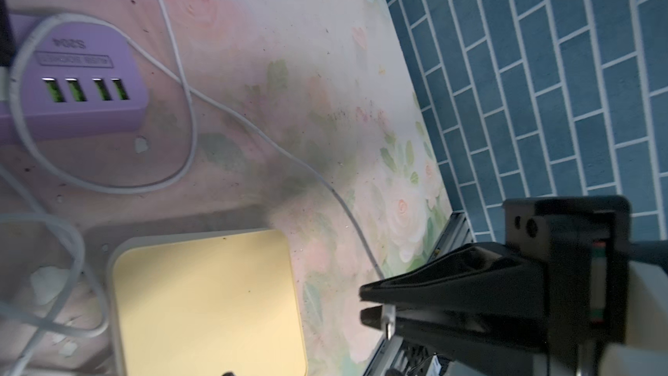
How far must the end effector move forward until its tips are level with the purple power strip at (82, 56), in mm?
113 mm
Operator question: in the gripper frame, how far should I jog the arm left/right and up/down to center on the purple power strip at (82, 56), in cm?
13.1 cm left; 10.2 cm up
